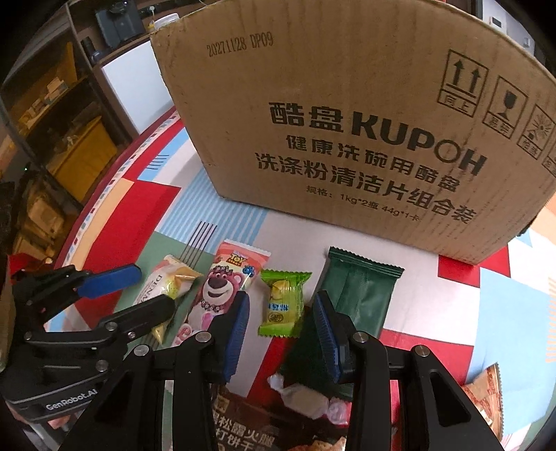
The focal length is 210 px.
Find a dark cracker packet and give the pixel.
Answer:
[250, 434]

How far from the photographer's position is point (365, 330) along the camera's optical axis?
112mm

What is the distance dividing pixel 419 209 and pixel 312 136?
2.81 inches

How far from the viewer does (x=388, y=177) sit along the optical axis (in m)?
0.094

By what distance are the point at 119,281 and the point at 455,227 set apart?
240mm

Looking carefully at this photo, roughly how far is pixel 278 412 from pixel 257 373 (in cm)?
3.0

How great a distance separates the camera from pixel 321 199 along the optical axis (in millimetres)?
133

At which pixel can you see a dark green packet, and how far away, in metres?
(361,298), 0.122 metres

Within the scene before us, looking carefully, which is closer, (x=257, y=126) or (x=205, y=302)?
(x=257, y=126)

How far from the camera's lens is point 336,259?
13.8 cm

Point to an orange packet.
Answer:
[486,392]

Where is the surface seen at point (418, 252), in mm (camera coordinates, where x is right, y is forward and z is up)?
(104, 138, -10)

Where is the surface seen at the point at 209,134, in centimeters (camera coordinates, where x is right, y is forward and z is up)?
(-4.4, 11.5, 6.4)

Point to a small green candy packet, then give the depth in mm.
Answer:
[281, 305], 122 mm

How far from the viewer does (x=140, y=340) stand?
13.4cm

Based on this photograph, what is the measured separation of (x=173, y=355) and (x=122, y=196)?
25.2 centimetres

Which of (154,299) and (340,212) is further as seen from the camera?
(340,212)

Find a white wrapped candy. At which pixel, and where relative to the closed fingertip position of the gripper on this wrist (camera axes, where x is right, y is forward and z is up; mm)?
(305, 402), offset (13, -32, -58)

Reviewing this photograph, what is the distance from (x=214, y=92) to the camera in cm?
8.5

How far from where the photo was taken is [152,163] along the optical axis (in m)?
0.247

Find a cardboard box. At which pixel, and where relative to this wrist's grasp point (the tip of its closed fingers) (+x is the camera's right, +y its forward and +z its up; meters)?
(347,121), offset (0.027, -0.051, 0.086)

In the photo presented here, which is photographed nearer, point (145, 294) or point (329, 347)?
point (329, 347)

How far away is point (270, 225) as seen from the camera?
16.8cm
